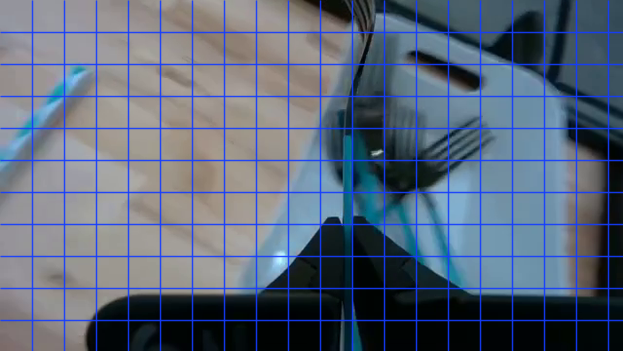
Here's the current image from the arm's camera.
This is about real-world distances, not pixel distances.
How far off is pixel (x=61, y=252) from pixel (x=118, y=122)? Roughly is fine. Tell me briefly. Around 93 mm.
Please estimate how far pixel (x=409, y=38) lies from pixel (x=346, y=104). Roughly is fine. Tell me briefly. Roughly 60 mm in a straight line.
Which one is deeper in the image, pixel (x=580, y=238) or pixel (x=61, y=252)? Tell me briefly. Probably pixel (x=580, y=238).
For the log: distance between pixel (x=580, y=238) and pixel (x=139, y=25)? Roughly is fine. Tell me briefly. approx 401 mm
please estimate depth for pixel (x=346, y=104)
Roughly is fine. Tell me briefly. The camera is 230 mm from pixel (x=346, y=104).
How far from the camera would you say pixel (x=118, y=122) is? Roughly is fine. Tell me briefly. 224 mm from the camera.
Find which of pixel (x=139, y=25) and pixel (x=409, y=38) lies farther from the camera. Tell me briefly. Farther: pixel (x=139, y=25)
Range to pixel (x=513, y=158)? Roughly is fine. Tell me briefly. About 203 mm.
